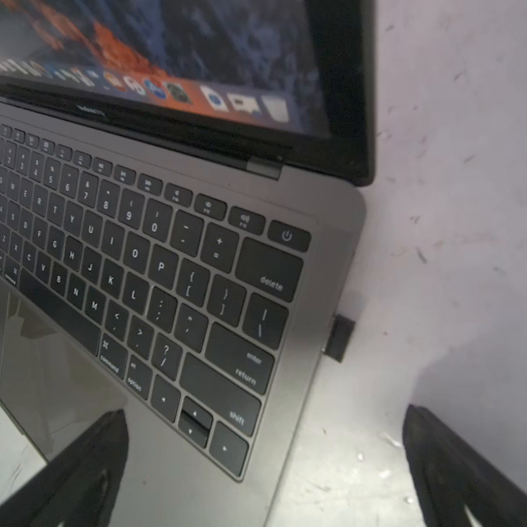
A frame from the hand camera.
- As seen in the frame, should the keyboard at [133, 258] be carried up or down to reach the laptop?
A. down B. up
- B
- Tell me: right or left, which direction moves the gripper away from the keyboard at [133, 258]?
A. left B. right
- B
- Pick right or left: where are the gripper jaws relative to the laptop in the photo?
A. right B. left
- A
